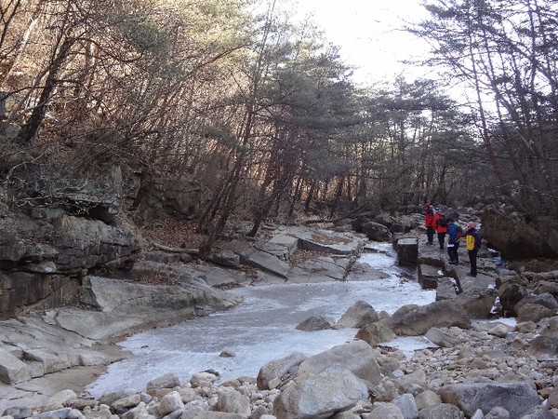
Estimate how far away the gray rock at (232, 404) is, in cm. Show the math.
Opposite edges: (214, 405), (250, 412)
Actual span ≈ 35.9 cm
Span in the image = √((250 − 214)² + (412 − 405)²) = 37 px
Focal length ≈ 520 px
Distance from the camera = focal length × actual span ÷ span in the image = 520 × 35.9 ÷ 37 = 504.5 cm
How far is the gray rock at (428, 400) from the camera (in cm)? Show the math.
Opposite edges: (415, 403), (439, 396)
Actual span ≈ 23.6 cm
Span in the image = √((439 − 415)² + (403 − 396)²) = 25 px
Distance from the camera = focal length × actual span ÷ span in the image = 520 × 23.6 ÷ 25 = 490.9 cm
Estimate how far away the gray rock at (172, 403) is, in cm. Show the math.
Opposite edges: (157, 410), (182, 399)
Actual span ≈ 26.8 cm
Span in the image = √((182 − 157)² + (410 − 399)²) = 27 px
Distance from the camera = focal length × actual span ÷ span in the image = 520 × 26.8 ÷ 27 = 516.1 cm
